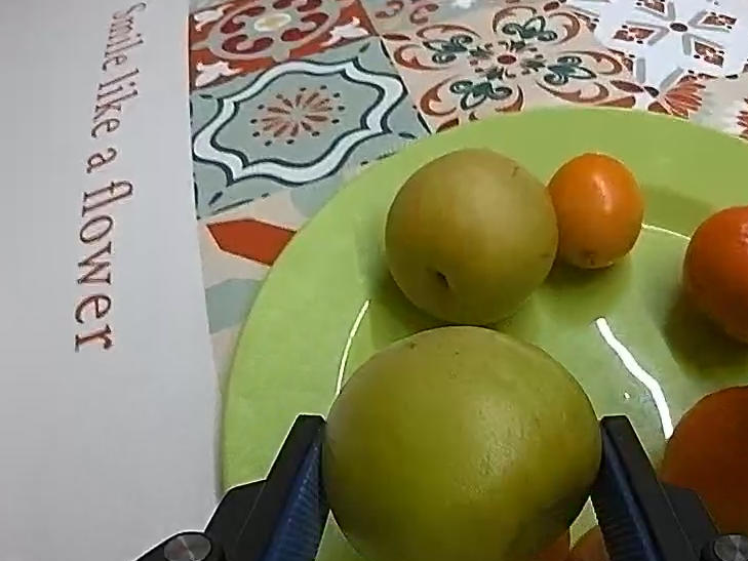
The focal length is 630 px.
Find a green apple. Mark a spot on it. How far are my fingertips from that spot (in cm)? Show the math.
Where the fingertips would meet: at (459, 434), depth ~ 13.1 cm
Green apple: at (459, 441), depth ~ 8.9 cm
Ahead = object depth - fingertip depth = 8.9 - 13.1 = -4.2 cm
Right of the fingertips ~ 0.0 cm
Down from the fingertips ~ -1.0 cm
Straight-line distance = sqrt(ahead**2 + right**2 + down**2) = sqrt((-4.2)**2 + 0.0**2 + (-1.0)**2) = 4.3 cm
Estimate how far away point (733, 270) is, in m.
0.16
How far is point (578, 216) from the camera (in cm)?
18.3
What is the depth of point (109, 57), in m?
0.32
